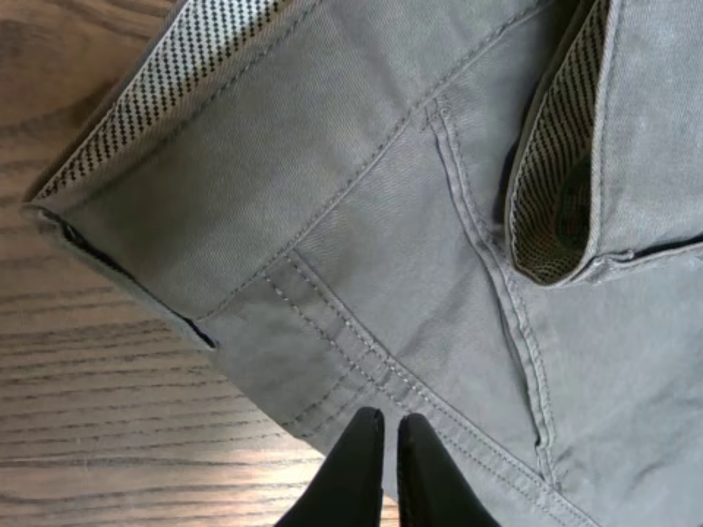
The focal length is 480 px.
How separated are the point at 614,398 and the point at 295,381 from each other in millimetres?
129

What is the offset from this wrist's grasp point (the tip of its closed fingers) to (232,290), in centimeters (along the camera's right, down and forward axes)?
(-4.2, -2.6, 4.6)

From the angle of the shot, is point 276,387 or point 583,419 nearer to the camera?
point 276,387

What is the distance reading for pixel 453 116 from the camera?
141 mm

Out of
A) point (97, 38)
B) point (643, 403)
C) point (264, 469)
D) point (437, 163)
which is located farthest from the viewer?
point (643, 403)

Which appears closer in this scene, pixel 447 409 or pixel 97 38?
pixel 97 38

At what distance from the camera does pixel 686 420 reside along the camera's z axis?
0.19 meters

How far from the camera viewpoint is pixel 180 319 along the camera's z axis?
0.462 feet

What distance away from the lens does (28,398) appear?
0.14m

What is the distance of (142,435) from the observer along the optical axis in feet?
0.50

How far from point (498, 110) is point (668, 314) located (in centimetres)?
11.1

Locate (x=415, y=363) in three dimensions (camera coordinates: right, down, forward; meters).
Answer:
(0.022, 0.034, 0.161)

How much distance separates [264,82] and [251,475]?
0.13m

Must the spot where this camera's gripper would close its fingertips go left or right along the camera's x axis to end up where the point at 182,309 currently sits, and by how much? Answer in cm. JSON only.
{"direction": "left", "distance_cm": 5.6}

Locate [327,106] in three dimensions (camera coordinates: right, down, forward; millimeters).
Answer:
(-6, -43, 132)

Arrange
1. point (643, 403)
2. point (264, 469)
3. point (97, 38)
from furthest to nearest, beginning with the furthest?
point (643, 403)
point (264, 469)
point (97, 38)

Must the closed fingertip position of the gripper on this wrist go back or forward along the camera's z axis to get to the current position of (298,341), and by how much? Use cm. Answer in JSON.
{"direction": "forward", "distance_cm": 5.5}

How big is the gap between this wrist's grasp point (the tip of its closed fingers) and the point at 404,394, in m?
0.07

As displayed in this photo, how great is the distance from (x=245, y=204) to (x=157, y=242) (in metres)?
0.03

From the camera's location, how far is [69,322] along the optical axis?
0.459ft

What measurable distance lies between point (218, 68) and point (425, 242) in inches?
3.02

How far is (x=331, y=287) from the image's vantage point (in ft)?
0.49

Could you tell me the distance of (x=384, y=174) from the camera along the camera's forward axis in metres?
0.14

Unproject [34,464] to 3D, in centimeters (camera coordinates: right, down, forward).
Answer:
(-9.4, 6.0, 14.9)

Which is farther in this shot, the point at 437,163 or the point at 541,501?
the point at 541,501

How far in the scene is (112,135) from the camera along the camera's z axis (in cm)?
12.6
